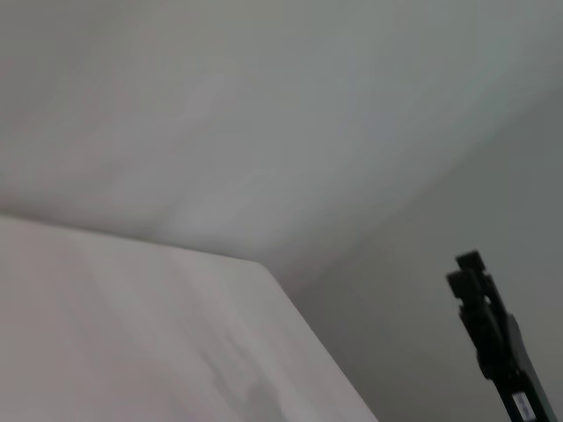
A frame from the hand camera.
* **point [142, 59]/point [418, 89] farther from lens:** Point [418, 89]
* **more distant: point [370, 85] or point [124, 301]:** Point [370, 85]
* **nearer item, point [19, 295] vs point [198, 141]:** Point [19, 295]
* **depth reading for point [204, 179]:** 54.7 cm
